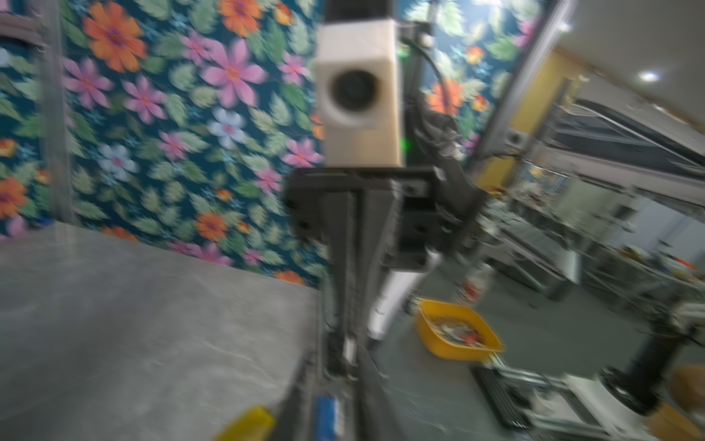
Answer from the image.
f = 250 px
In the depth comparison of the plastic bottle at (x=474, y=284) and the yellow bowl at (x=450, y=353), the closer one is the yellow bowl.
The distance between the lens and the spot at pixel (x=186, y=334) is 19.6in.
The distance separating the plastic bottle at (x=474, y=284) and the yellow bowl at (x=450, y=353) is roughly 11.3in.
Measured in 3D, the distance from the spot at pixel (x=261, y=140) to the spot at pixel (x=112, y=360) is 19.9in.
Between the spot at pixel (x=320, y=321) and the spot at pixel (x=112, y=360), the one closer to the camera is the spot at pixel (x=112, y=360).
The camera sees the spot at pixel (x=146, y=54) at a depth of 21.7in.
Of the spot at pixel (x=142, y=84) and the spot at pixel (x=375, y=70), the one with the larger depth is the spot at pixel (x=142, y=84).
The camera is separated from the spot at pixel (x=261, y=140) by 25.2in.
